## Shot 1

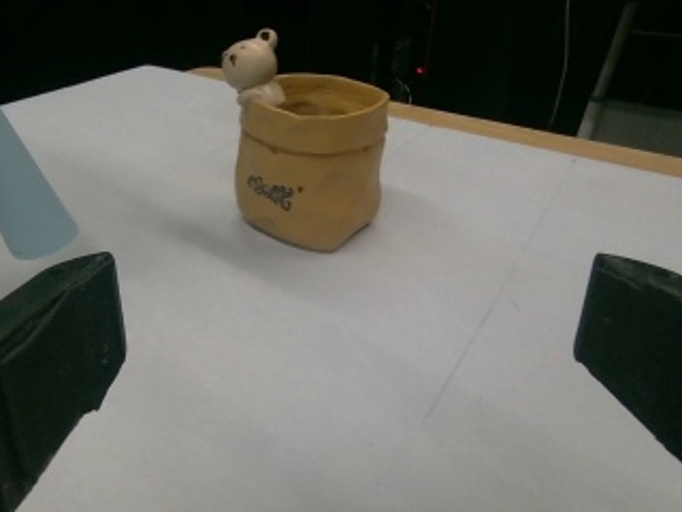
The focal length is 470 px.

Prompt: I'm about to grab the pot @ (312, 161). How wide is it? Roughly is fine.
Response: 3 inches

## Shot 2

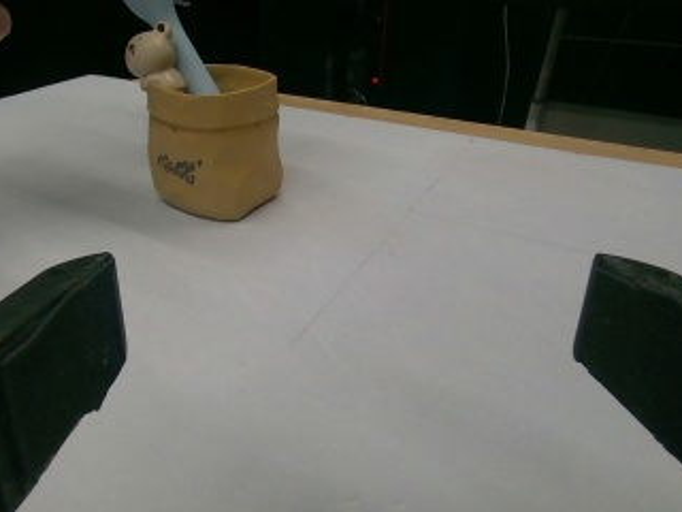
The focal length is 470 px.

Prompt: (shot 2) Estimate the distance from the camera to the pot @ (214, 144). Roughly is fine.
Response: 10 inches

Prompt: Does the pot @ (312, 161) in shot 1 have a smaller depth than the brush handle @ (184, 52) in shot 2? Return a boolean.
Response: true

